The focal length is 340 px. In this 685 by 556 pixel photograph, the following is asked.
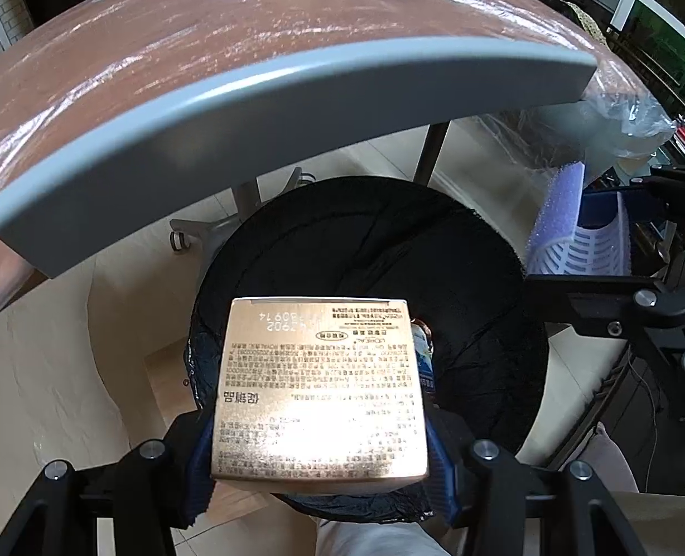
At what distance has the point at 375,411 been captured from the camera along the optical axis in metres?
0.082

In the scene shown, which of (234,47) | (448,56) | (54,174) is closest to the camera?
(54,174)

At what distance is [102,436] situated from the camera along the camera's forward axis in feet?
1.939

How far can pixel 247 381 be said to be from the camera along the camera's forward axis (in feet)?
0.274

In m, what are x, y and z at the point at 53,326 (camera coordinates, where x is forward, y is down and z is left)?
(0.687, 0.118, 0.791)

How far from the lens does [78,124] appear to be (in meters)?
0.093

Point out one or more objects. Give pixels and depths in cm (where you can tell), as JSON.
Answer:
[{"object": "black-lined bin", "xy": [460, 284]}, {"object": "gold printed box", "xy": [320, 395], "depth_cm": 8.4}]

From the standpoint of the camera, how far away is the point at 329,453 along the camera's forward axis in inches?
2.95

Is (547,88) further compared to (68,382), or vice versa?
(68,382)

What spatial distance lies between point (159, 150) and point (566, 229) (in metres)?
0.125

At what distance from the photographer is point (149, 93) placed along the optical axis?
10.0cm

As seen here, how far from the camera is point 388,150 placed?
115.0 centimetres

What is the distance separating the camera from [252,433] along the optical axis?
0.075m

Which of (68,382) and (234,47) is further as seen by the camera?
(68,382)

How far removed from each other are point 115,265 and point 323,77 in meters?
1.009

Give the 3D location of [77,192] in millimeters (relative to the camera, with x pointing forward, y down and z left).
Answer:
(67, -24, 67)

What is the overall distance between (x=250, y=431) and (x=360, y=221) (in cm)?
19.4

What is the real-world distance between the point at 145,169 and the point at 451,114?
0.111 meters
